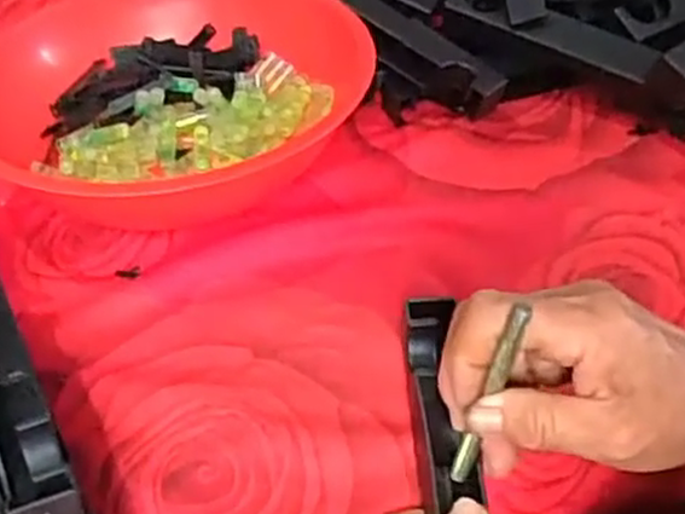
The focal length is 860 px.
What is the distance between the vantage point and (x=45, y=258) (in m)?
0.50

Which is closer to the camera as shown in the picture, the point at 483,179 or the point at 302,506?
the point at 302,506

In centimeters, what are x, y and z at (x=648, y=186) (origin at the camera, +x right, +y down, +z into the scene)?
(19.0, -4.4, 55.1)

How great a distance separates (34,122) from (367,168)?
0.23 meters

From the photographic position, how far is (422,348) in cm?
39.7

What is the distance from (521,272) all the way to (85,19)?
34.3cm

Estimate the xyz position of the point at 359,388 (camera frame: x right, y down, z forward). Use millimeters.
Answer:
(8, 65, 425)

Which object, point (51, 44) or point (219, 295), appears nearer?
point (219, 295)

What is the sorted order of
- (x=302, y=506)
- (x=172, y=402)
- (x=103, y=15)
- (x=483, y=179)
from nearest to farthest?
(x=302, y=506) < (x=172, y=402) < (x=483, y=179) < (x=103, y=15)

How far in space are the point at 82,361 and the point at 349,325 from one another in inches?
5.63

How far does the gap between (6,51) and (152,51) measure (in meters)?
0.10

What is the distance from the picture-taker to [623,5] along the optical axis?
624 mm

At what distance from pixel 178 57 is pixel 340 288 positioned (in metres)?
0.23

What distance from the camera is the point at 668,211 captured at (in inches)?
20.68

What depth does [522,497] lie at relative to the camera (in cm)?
39.9

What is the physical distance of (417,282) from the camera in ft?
1.59

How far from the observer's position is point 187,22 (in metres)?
0.61

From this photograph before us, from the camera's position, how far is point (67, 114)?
0.58 m

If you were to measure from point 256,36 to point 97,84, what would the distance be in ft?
0.39

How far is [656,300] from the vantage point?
48.4cm

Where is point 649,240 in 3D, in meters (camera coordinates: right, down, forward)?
(0.171, -0.009, 0.493)

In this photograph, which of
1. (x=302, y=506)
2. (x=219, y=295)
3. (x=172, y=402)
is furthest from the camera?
(x=219, y=295)

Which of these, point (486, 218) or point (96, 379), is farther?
point (486, 218)
